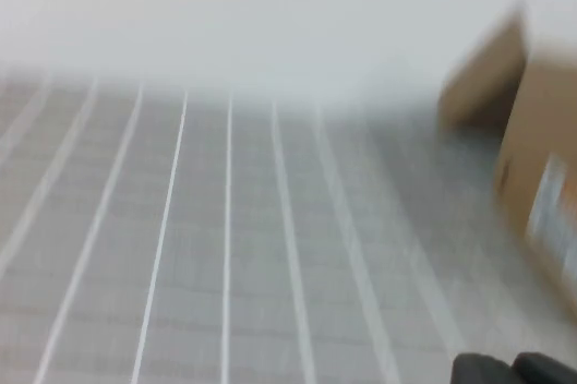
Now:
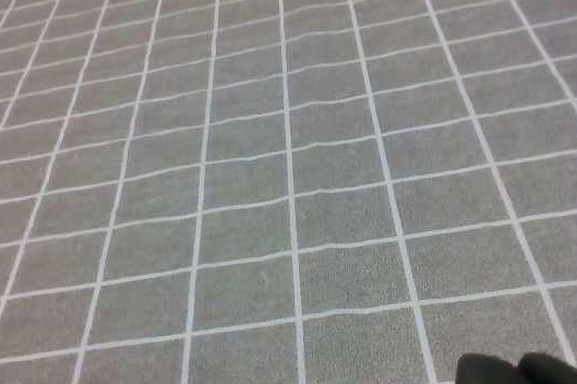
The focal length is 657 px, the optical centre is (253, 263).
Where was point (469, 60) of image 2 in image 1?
[313, 298]
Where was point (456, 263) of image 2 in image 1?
out of view
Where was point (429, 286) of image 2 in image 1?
out of view
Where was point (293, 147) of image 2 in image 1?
[147, 334]
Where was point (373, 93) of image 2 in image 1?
[229, 303]
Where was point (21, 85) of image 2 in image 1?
out of view
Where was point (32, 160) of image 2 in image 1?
out of view
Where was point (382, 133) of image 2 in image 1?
[229, 342]
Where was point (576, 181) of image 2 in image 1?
out of view
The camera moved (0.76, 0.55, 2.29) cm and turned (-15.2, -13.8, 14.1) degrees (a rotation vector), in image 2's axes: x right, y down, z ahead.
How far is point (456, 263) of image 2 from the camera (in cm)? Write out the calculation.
Same point in image 1: out of view, so can't triangulate
Depth by eye ≈ 28.0 cm
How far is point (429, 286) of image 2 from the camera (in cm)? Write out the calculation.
Same point in image 1: out of view, so can't triangulate
Depth by eye ≈ 27.5 cm
